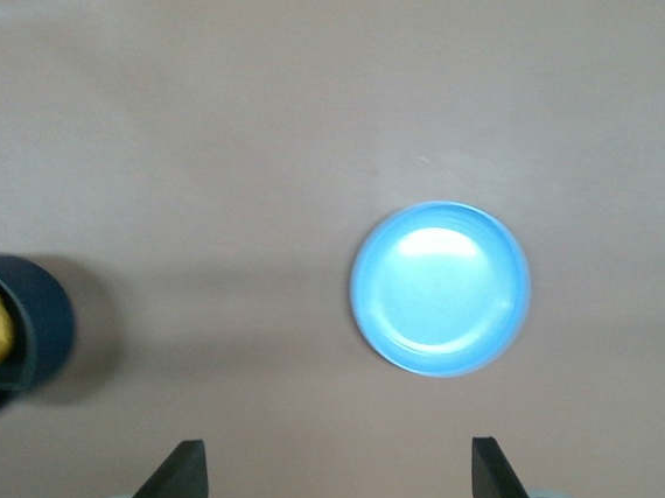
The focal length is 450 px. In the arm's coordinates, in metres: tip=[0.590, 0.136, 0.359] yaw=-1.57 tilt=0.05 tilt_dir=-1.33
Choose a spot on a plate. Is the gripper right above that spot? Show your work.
Plate: pixel (440, 276)
Where the gripper would land: (343, 301)
Error right in the picture ≈ 0.111 m
Error up in the picture ≈ 0.027 m
Picture right, in the arm's axes = (cos(yaw), sin(yaw)) = (cos(-1.57), sin(-1.57)) = (0.001, -1.000)
Picture up, in the arm's axes = (-sin(yaw), cos(yaw)) = (1.000, 0.001)
Move = error right × picture right + error up × picture up = 0.111 × (0.001, -1.000) + 0.027 × (1.000, 0.001) = (0.027, -0.111) m
Goal = tip + move = (0.590, 0.136) + (0.027, -0.111) = (0.617, 0.025) m
Distance to move = √(0.027² + (-0.111)²) = 0.114 m
Lined up (within 0.02 m)? 0.114 ≥ 0.02, so no
